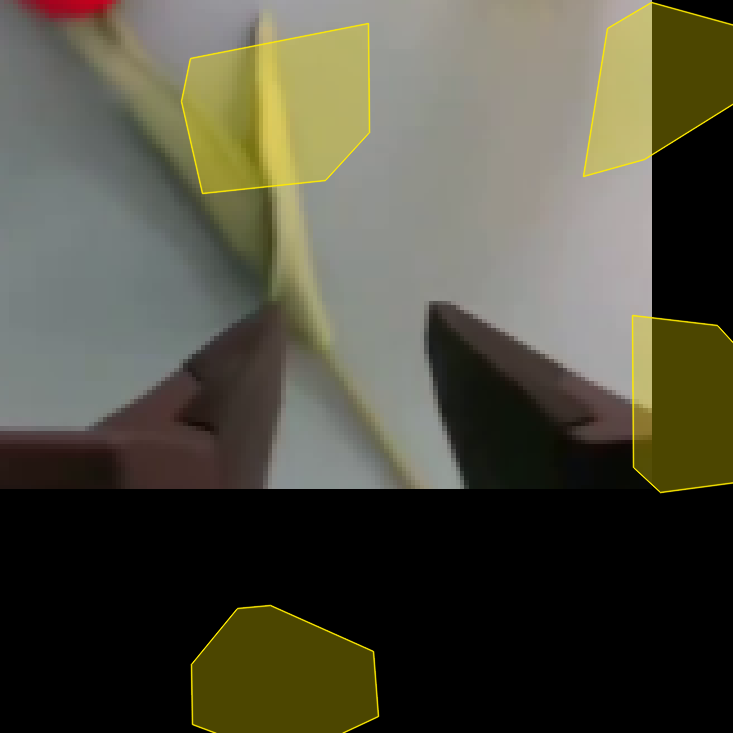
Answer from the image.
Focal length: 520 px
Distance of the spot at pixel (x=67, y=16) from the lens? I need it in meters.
0.128 metres from the camera.
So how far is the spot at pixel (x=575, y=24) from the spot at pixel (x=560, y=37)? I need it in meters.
The distance is about 0.009 metres.
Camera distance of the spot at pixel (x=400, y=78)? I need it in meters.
0.173 metres from the camera.
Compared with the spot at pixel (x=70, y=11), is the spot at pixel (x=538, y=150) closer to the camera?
No.
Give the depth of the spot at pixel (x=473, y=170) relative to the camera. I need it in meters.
I'd say 0.191 metres.
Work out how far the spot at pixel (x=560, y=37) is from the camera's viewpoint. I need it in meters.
Estimated at 0.199 metres.
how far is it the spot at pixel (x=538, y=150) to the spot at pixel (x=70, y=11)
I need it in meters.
Around 0.168 metres, point to point.
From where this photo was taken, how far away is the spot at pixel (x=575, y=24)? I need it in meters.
Looks like 0.201 metres.
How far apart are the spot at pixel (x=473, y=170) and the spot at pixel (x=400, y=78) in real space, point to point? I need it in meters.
They're about 0.045 metres apart.
